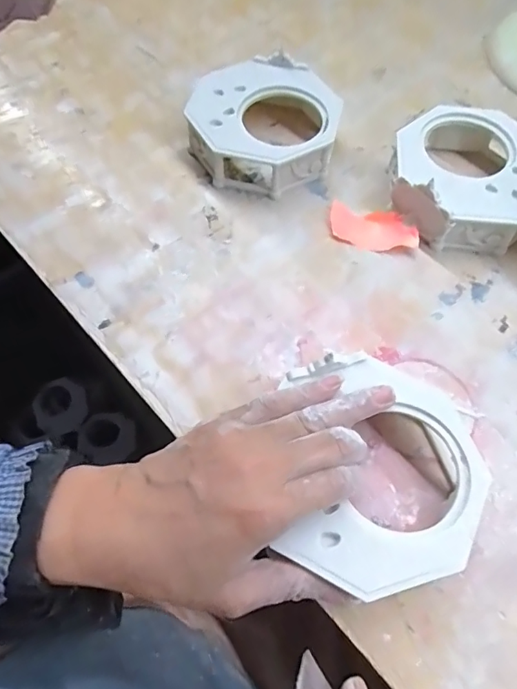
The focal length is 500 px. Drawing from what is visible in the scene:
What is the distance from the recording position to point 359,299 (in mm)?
342

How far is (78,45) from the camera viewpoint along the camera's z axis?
1.566 ft

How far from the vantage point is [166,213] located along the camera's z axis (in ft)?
1.240

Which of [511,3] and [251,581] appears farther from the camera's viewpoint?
[511,3]

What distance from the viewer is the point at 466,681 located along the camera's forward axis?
239mm

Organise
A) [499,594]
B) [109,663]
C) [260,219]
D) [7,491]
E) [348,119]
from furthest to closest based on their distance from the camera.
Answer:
[348,119], [260,219], [109,663], [499,594], [7,491]

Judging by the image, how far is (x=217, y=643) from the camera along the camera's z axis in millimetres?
340

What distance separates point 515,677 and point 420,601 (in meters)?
0.053

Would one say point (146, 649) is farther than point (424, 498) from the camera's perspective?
Yes

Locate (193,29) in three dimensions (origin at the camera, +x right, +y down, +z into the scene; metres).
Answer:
(-0.063, -0.305, 0.481)

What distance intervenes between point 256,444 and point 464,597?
13.8 cm

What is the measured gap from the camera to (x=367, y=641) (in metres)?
0.246

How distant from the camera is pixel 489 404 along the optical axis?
1.011 feet

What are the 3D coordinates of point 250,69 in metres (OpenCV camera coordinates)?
(-0.007, -0.226, 0.409)

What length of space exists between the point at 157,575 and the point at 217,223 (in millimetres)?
245

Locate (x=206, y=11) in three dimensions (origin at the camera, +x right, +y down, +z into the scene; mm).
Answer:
(-52, -334, 499)

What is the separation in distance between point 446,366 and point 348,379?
87 millimetres

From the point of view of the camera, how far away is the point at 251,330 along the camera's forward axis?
1.080ft

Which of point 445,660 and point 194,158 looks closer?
point 445,660

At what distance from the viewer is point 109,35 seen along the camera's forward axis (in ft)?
1.608

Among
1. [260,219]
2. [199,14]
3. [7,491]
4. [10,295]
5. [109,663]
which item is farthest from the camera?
[10,295]

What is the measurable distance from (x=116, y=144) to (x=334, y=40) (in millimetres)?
251

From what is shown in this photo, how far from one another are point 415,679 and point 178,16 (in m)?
0.570
